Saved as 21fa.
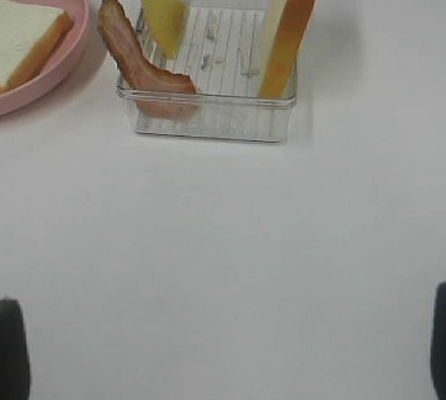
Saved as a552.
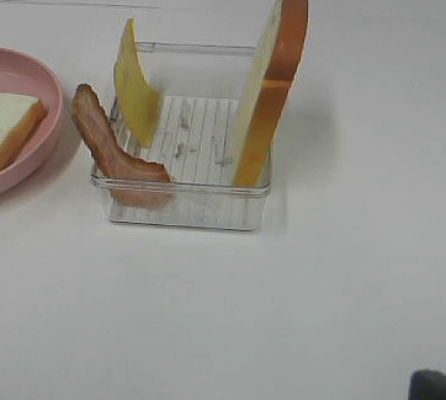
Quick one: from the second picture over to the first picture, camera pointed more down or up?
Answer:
down
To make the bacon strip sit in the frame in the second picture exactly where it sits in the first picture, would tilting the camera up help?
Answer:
no
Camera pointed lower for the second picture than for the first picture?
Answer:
no
